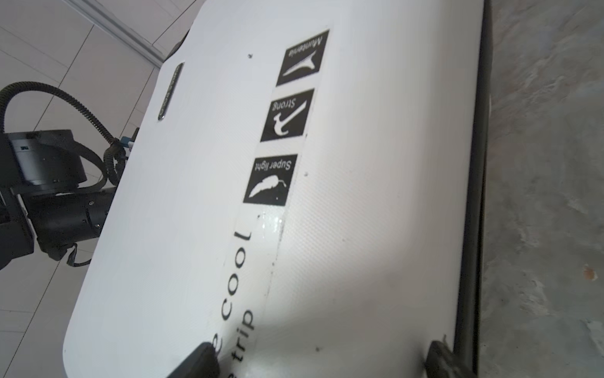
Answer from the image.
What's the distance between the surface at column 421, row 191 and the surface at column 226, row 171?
9.1 cm

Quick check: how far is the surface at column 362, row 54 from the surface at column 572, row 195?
23.9 cm

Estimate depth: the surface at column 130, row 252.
19.6 cm

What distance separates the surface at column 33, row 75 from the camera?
60.0 cm

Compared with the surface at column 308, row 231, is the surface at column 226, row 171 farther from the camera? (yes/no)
Yes

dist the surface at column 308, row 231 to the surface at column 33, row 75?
80.1 cm

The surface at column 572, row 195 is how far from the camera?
21.0 cm

